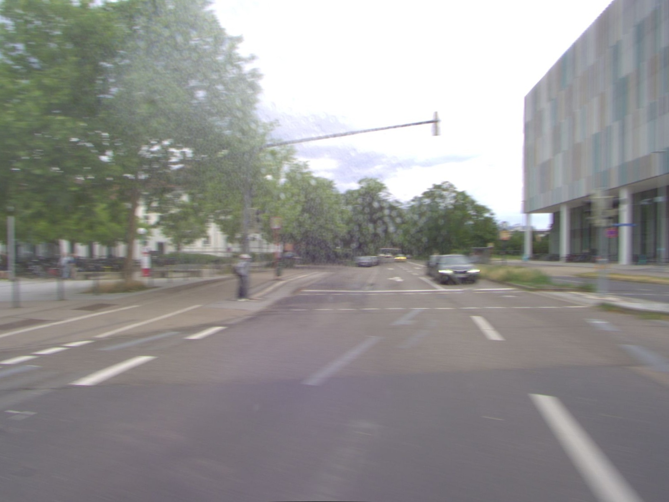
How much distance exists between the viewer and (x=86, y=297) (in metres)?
13.9

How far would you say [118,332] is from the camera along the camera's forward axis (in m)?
8.59

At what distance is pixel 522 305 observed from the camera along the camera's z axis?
1219cm

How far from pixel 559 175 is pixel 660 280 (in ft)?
129

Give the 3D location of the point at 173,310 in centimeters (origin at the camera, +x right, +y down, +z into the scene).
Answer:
(-476, 168, 1188)

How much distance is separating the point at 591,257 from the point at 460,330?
2117 inches

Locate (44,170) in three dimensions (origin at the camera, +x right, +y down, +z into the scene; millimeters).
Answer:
(-8105, -2158, 11166)

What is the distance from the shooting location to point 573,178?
55.4 meters

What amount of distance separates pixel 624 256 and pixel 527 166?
3142cm

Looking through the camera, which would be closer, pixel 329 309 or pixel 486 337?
pixel 486 337

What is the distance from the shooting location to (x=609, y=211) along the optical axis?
13389 mm

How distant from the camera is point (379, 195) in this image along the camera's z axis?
261 feet

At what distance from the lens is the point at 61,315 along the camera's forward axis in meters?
10.3

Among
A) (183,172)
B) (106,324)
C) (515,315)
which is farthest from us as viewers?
(183,172)

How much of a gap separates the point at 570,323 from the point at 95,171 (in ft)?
44.6

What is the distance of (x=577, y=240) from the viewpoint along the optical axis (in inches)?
2863

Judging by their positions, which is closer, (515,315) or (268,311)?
(515,315)

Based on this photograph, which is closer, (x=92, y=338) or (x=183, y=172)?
(x=92, y=338)

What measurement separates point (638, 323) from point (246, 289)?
11.4 metres

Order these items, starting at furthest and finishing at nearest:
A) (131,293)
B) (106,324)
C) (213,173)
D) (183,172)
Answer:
1. (183,172)
2. (213,173)
3. (131,293)
4. (106,324)

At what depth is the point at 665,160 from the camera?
125 ft

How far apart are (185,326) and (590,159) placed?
55.3 m

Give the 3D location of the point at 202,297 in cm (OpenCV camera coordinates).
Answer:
(-488, 163, 1487)
